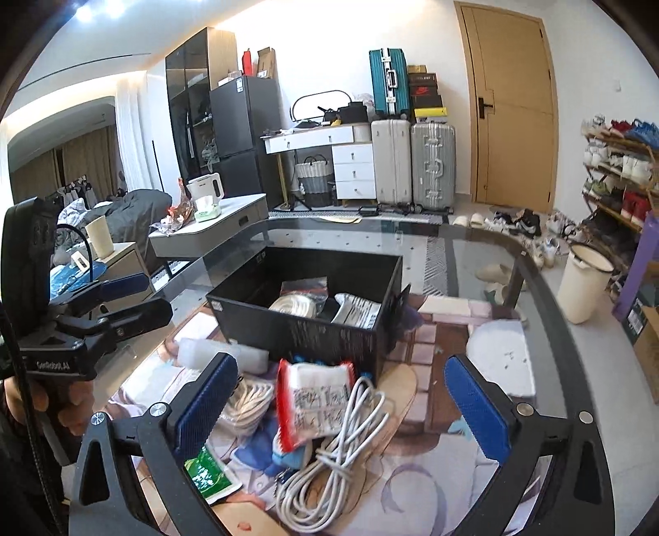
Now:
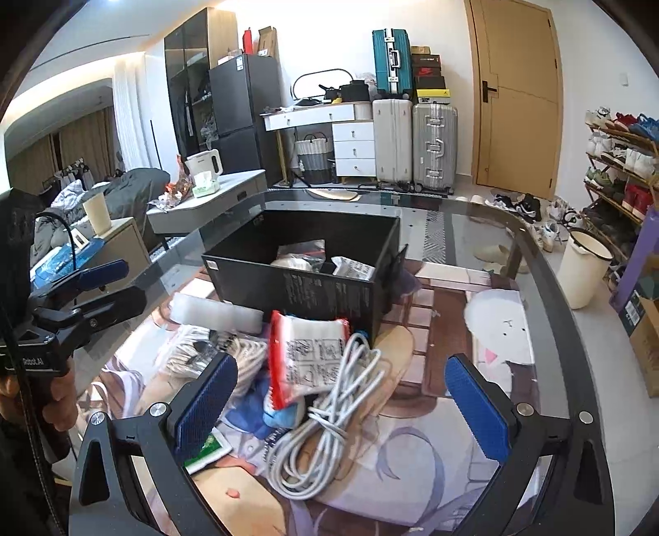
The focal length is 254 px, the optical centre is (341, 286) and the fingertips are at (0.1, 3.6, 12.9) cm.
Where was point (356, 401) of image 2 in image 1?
[362, 444]
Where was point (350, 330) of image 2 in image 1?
[355, 373]
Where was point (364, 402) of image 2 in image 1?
[369, 443]
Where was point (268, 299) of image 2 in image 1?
[273, 340]
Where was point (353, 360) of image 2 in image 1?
[358, 405]
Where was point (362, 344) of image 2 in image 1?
[366, 387]
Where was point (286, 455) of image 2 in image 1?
[295, 492]
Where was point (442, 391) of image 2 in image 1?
[445, 426]
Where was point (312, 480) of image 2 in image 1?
[321, 515]
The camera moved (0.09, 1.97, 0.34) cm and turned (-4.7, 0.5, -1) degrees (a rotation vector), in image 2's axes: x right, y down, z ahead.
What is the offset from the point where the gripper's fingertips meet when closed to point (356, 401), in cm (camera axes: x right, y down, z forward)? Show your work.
Same point in image 1: (362, 444)
Lens distortion: too large to triangulate
Estimated depth ~ 14.9 cm
Right of the camera ~ 0.9 cm
Down from the camera ~ 7.3 cm
Offset = (right, down, depth) - fingertips = (0.9, 7.3, 14.9) - (0.1, 3.6, 12.9) = (0.8, 3.7, 2.0) cm
Between the fingers? no
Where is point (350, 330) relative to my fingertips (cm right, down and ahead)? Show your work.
Same point in image 1: (355, 373)
Lens distortion: too large to triangulate
Estimated depth ~ 20.9 cm
Right of the camera = (x - centre x) * depth / focal length = (350 - 341) * 20.9 / 254 = 0.7 cm
Down from the camera = (y - centre y) * depth / focal length = (330 - 286) * 20.9 / 254 = 3.6 cm
Offset = (right, down, depth) - fingertips = (0.7, 3.6, 20.9) - (0.1, 3.6, 12.9) = (0.6, 0.0, 8.0) cm
Between the fingers? no
